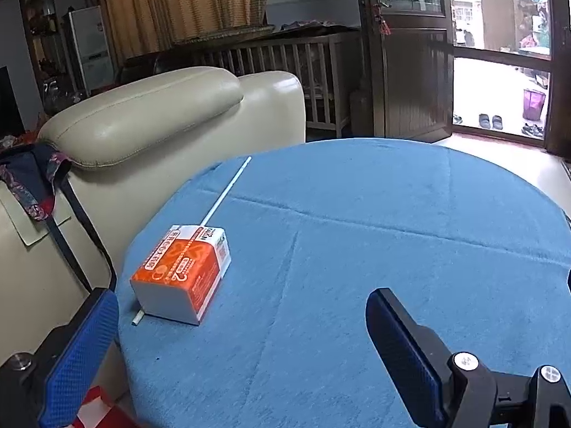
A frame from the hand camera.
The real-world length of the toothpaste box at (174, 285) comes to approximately 137 mm.
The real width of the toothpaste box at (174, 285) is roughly 96 mm.
